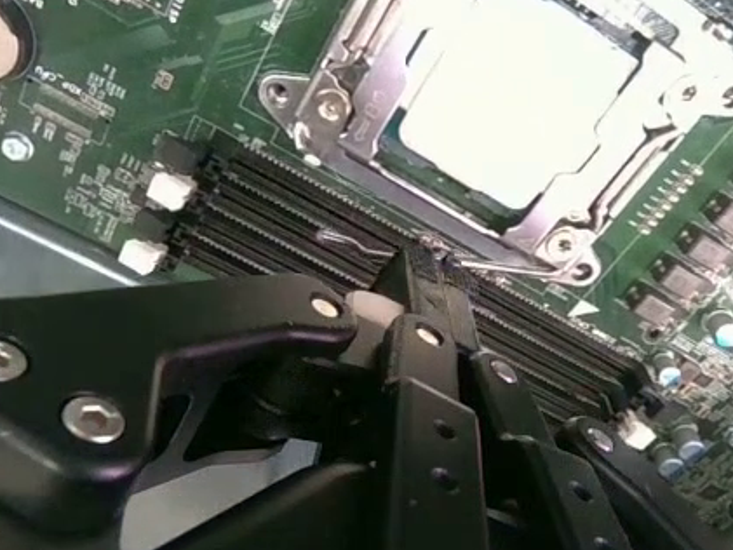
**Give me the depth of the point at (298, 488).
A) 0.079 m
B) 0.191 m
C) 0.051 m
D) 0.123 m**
A) 0.079 m

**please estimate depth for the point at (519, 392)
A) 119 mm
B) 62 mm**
A) 119 mm

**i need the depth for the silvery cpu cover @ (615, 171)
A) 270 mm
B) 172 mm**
B) 172 mm

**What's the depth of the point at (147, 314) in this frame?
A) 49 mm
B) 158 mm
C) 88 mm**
C) 88 mm

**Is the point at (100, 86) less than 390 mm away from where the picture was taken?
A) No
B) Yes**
B) Yes

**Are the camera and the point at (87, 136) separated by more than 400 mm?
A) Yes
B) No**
B) No

